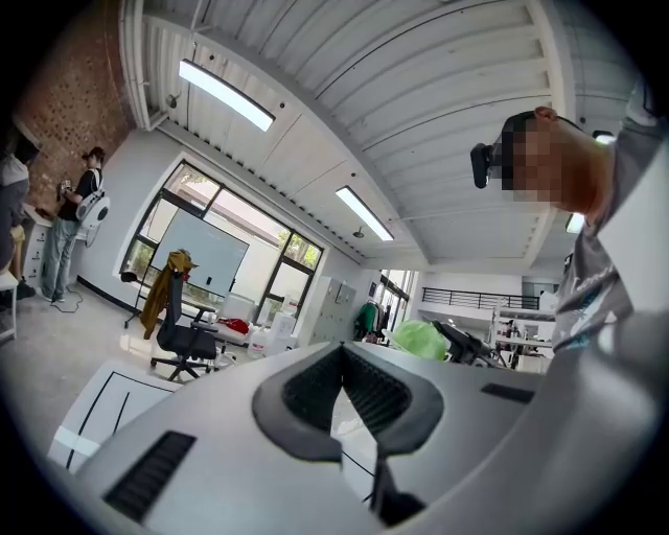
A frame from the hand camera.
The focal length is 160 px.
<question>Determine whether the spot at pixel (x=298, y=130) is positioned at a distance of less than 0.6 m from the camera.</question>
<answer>no</answer>
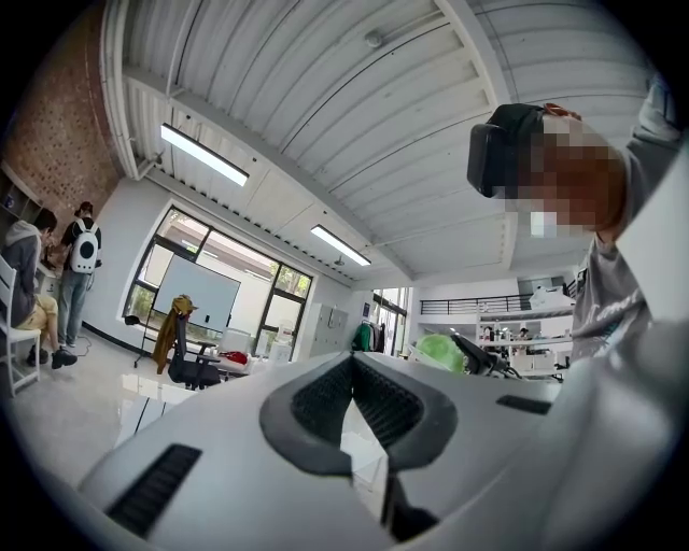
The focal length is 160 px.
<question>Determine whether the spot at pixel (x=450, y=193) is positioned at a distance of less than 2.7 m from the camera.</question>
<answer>yes</answer>
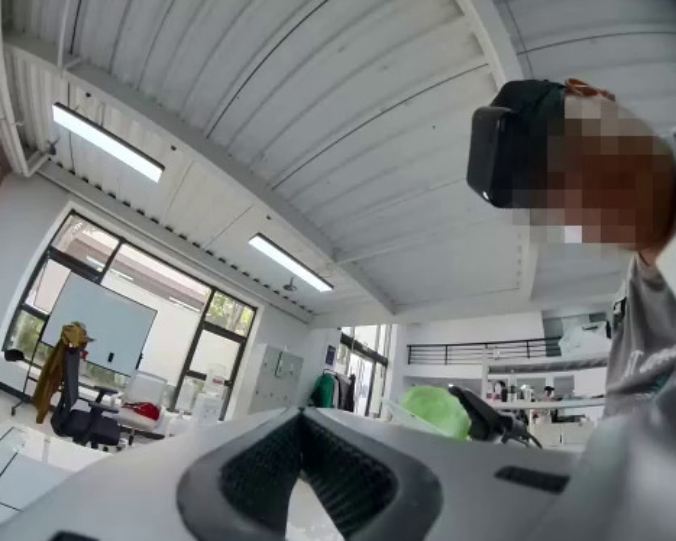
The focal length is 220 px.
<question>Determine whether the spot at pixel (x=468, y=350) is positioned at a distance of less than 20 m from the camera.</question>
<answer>yes</answer>
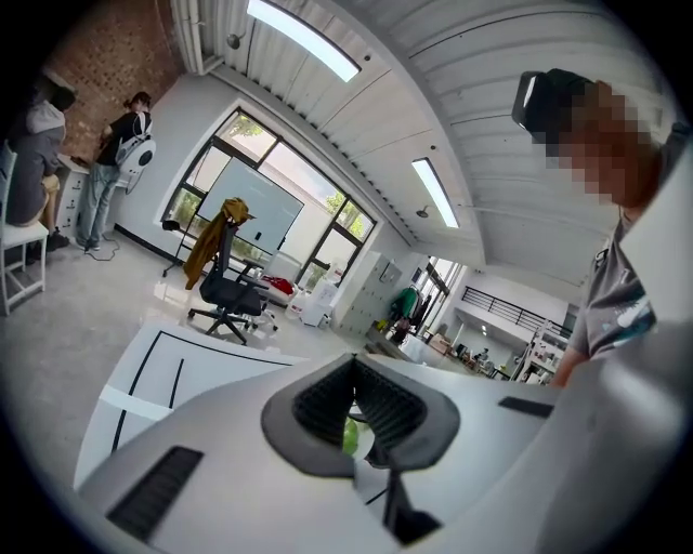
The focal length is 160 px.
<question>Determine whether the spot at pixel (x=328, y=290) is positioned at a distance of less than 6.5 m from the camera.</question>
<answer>yes</answer>
